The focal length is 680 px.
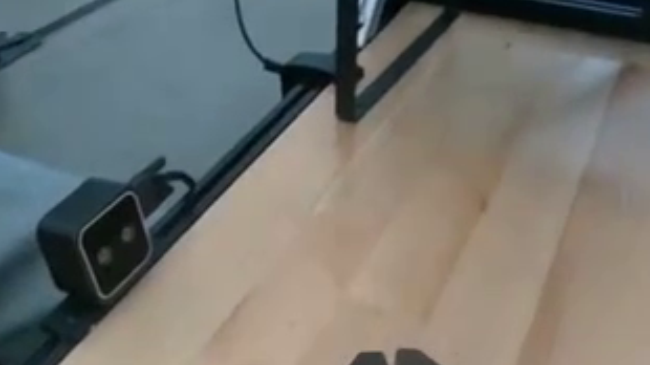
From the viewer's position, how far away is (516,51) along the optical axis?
22.87 inches

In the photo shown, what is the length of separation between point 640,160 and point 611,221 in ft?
0.241

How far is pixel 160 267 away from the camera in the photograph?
0.371m

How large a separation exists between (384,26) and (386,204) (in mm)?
253

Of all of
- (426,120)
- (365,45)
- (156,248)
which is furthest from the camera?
(365,45)

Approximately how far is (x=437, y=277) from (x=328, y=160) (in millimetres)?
126

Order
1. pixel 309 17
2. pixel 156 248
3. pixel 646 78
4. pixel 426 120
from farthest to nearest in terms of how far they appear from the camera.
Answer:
1. pixel 309 17
2. pixel 646 78
3. pixel 426 120
4. pixel 156 248

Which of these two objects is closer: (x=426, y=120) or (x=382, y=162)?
(x=382, y=162)

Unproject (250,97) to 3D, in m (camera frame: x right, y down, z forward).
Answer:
(-0.238, -0.266, 2.247)

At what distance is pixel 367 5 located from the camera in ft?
1.964

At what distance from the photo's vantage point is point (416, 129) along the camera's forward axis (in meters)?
0.484

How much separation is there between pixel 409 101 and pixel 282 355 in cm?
25.4

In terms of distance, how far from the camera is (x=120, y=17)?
2.794 meters

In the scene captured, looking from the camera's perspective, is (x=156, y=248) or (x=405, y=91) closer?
(x=156, y=248)

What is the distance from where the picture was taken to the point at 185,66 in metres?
2.441

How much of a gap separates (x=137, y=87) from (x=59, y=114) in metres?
0.269

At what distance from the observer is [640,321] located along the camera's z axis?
13.19 inches

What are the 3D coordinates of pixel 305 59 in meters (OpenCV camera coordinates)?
(-0.015, -0.094, 0.549)

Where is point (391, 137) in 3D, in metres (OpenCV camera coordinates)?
(0.045, -0.030, 0.474)

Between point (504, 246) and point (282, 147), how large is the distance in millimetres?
164

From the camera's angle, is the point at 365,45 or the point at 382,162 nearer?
the point at 382,162

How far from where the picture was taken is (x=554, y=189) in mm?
425

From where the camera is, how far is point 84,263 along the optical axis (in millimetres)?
320
